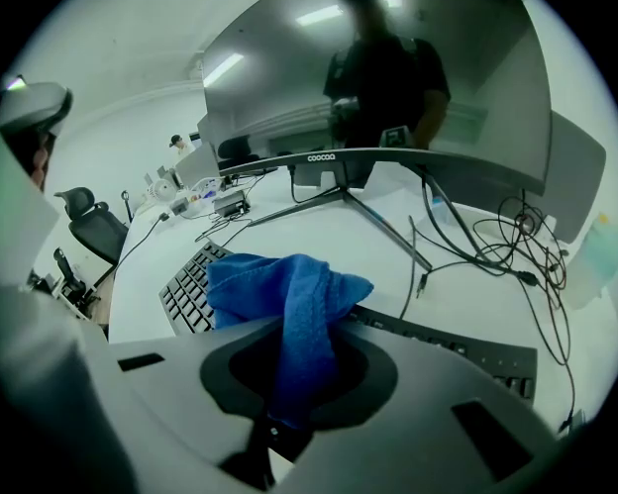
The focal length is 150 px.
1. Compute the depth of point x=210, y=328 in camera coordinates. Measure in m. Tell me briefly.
The depth is 0.125m.
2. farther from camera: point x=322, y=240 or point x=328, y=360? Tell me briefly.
I think point x=322, y=240.
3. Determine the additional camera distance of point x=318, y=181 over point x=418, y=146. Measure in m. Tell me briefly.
My estimate is 0.256m.
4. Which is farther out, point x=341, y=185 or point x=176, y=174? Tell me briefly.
Farther: point x=176, y=174
